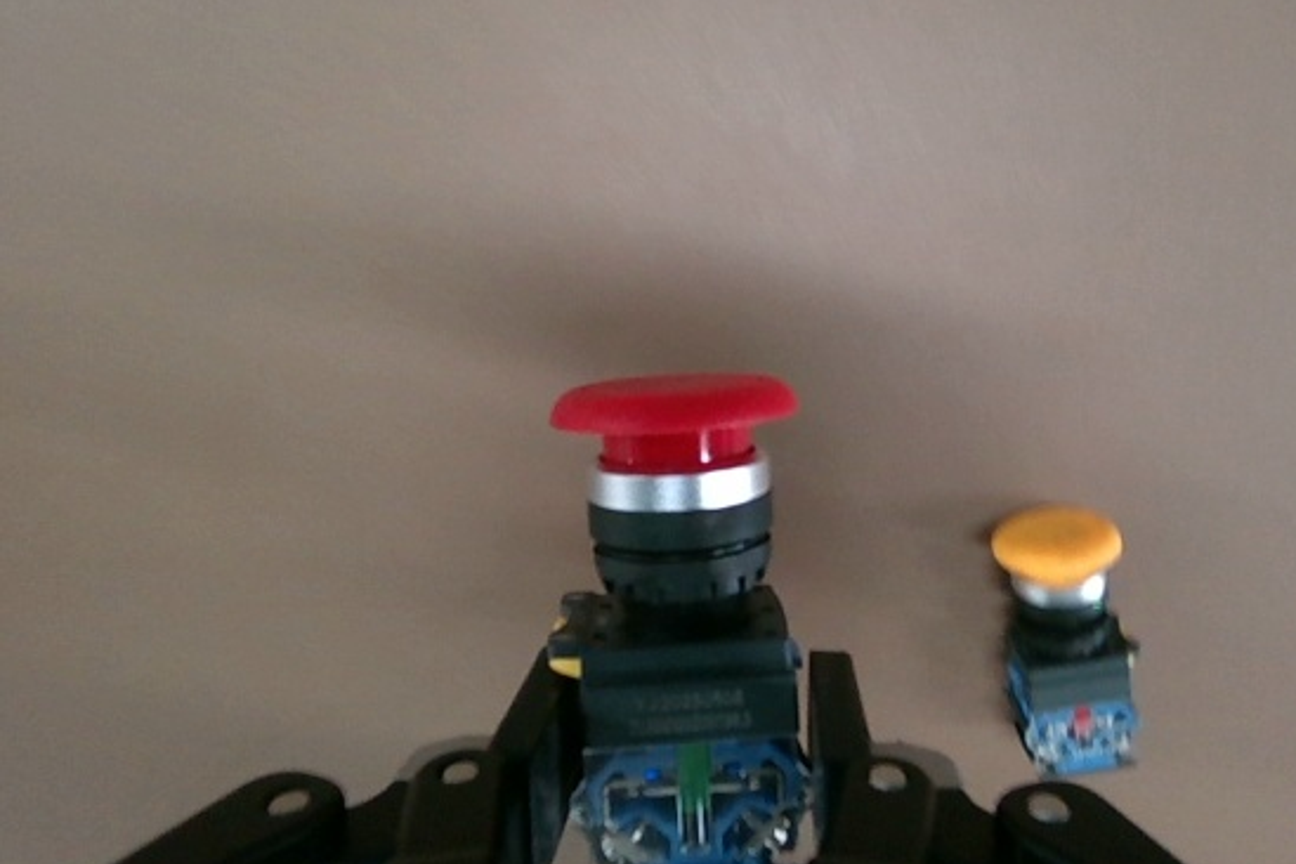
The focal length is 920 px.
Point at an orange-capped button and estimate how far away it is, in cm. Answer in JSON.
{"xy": [1056, 640], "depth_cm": 29.0}
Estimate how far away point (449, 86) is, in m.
0.284
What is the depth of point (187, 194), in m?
0.290
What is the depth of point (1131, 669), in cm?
31.8
